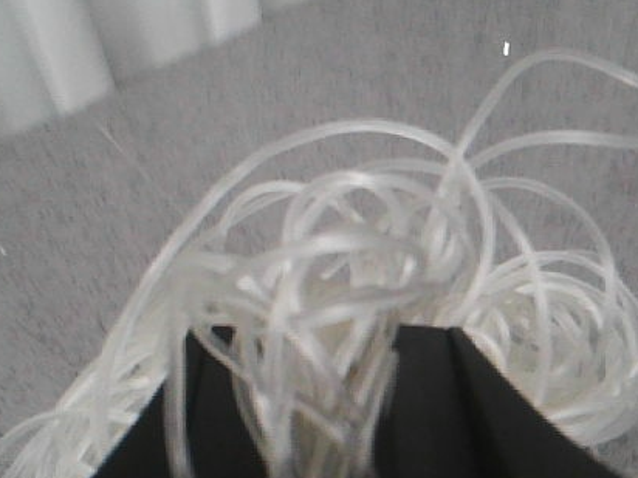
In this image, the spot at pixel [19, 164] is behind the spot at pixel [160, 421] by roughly 16.8 inches.
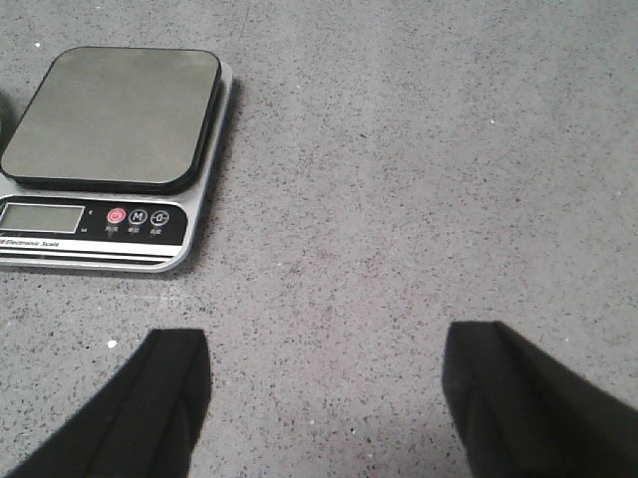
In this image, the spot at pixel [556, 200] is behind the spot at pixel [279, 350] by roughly 2.3 inches.
